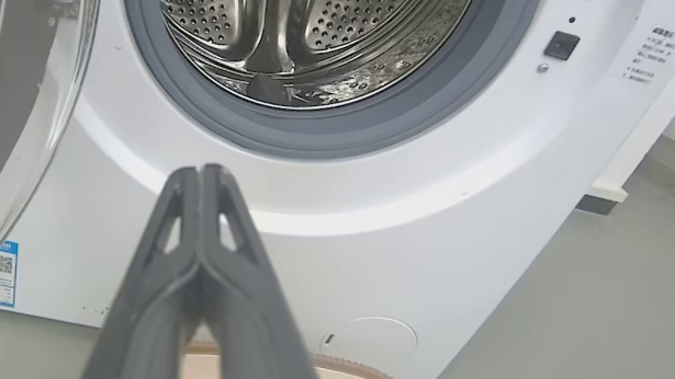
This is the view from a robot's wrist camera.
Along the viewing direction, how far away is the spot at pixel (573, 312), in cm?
approx. 107.3 cm
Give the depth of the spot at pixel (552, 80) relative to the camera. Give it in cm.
approx. 52.1 cm
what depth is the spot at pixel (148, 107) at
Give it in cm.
approx. 47.1 cm
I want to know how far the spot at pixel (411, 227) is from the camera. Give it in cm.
approx. 57.9 cm
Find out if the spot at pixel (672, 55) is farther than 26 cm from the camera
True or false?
true
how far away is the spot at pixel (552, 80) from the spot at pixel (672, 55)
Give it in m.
approx. 0.090 m
